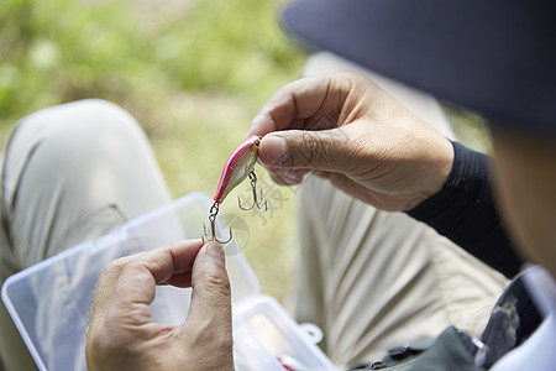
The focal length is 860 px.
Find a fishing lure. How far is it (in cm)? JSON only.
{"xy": [234, 179], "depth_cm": 40.0}
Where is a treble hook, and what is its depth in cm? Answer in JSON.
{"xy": [255, 196], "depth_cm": 44.3}
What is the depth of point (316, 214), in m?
0.495
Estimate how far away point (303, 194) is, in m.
0.499
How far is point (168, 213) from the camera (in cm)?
45.8
